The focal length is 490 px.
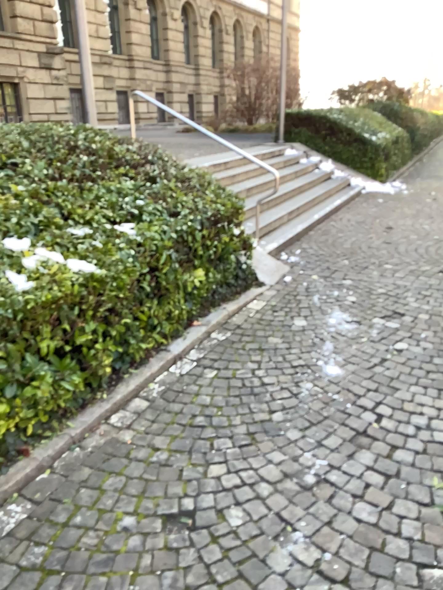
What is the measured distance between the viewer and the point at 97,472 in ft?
7.66

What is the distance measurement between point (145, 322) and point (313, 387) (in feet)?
3.85

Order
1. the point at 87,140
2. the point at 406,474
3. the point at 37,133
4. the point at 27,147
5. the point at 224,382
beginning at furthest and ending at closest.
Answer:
the point at 87,140 > the point at 37,133 > the point at 27,147 > the point at 224,382 > the point at 406,474

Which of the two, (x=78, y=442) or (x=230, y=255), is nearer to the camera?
(x=78, y=442)

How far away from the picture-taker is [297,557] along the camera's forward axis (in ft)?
6.06

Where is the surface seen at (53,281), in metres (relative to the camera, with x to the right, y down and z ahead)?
(-0.89, -0.04, 2.58)

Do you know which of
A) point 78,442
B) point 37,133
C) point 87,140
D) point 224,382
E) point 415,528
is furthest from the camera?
point 87,140

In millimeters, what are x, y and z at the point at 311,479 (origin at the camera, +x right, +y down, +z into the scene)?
(423, 889, 2260)

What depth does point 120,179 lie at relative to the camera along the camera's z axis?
153 inches

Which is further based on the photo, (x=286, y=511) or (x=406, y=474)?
(x=406, y=474)

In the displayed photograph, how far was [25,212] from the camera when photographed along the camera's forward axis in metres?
2.97

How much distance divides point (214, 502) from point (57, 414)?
98 cm

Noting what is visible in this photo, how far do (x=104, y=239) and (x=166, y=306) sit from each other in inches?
26.5

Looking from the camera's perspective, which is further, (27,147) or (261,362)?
(27,147)

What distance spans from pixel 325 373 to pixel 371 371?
1.03 ft

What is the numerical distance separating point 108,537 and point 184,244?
223cm

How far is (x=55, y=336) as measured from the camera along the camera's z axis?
254 centimetres

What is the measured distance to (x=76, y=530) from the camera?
2.00 metres

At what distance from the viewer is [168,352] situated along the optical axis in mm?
3467

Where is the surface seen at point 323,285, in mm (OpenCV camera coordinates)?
(1017, -27, 4824)

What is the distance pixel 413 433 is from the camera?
2602mm

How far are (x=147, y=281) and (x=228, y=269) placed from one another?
1203 mm

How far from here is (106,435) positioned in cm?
260
